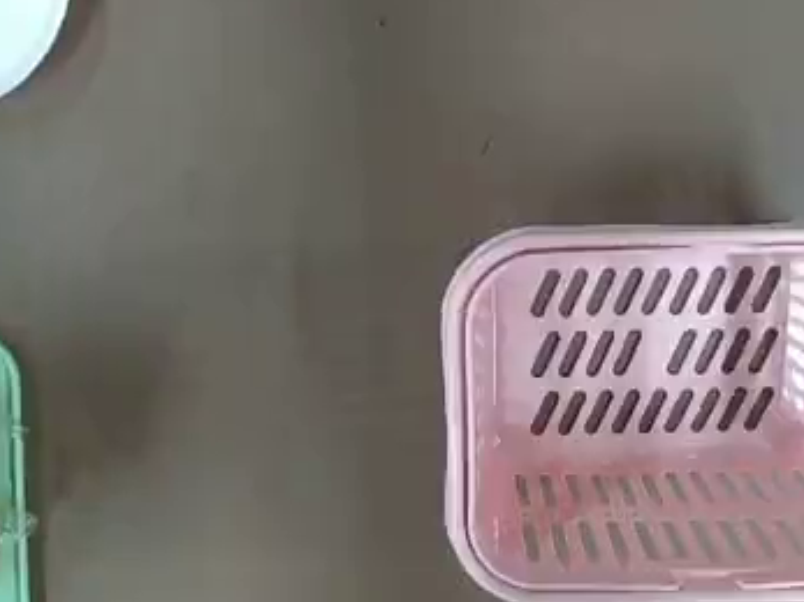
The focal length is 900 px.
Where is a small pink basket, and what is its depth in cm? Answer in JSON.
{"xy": [703, 415], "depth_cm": 61.0}
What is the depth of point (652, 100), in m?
0.566
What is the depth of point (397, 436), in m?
0.616
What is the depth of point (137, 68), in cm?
56.7
